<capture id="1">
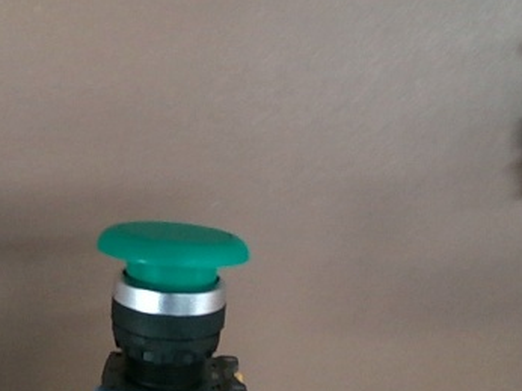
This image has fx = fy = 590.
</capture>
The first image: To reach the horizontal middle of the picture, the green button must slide right.
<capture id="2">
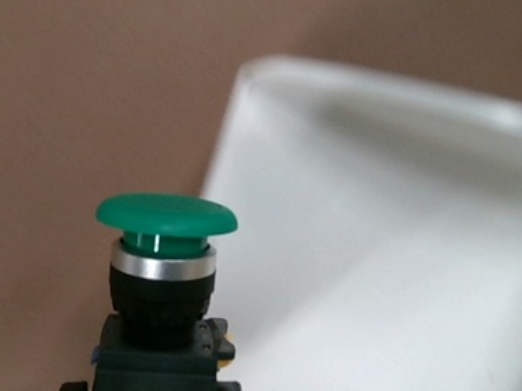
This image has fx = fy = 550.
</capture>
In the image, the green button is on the left.
